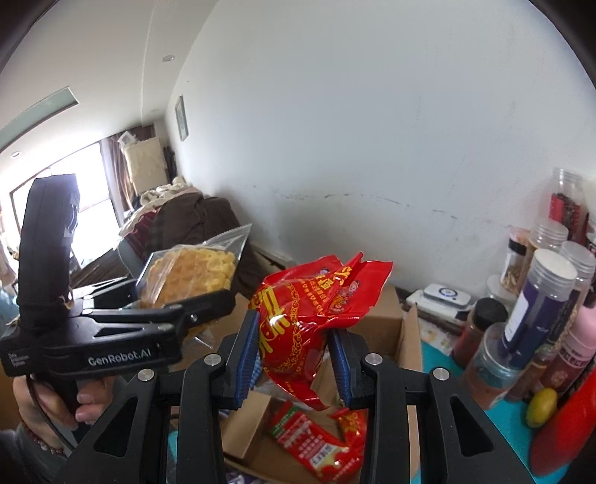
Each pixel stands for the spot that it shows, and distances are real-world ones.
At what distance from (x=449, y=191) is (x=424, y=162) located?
71mm

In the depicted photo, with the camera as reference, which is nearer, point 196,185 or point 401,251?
point 401,251

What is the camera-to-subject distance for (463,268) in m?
0.35

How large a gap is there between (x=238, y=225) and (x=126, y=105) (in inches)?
84.82

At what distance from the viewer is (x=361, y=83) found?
0.37 m

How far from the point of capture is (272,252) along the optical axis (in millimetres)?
991

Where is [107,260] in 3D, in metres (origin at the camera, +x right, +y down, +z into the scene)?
(-0.901, 0.032, 0.838)

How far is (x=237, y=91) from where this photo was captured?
75.0 centimetres

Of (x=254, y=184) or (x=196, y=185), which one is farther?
(x=196, y=185)

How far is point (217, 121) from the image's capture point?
3.298 ft

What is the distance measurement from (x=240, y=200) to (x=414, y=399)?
1124 millimetres

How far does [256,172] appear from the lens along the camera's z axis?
86.8cm

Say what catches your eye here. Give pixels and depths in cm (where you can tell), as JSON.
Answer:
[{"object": "lemon", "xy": [542, 408]}, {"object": "open cardboard box", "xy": [408, 335], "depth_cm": 24.2}, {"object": "crumpled red snack bag", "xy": [306, 320], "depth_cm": 9.7}]

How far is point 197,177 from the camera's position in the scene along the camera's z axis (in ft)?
5.52

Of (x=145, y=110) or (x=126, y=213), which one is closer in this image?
(x=145, y=110)

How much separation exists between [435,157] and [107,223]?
3.83 metres

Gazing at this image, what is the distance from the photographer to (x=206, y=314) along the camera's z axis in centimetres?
12.6

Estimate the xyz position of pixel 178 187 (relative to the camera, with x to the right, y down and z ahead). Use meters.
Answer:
(-1.110, -0.643, 1.947)
